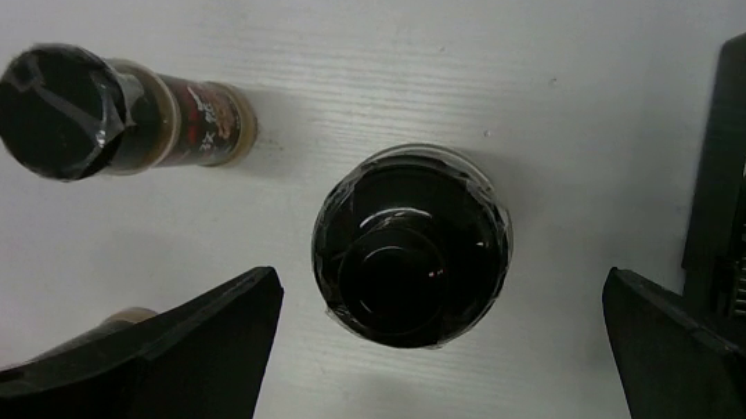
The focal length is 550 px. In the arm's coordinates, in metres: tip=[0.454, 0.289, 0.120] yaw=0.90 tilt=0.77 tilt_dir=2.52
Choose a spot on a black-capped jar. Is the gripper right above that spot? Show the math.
Black-capped jar: at (411, 245)
Where the gripper would land: (438, 280)
Offset right in the picture ≈ -0.004 m
Offset up in the picture ≈ 0.013 m
Picture right, in the arm's axes = (cos(yaw), sin(yaw)) = (cos(0.90), sin(0.90)) = (0.622, 0.783)
Picture up, in the arm's axes = (-sin(yaw), cos(yaw)) = (-0.783, 0.622)
Move = offset right × picture right + offset up × picture up = -0.004 × (0.622, 0.783) + 0.013 × (-0.783, 0.622) = (-0.013, 0.005) m
Target = tip + move = (0.454, 0.289) + (-0.013, 0.005) = (0.441, 0.294) m
Distance to move = √((-0.013)² + 0.005²) = 0.014 m
Lined up (within 0.02 m)? 0.014 < 0.02, so yes
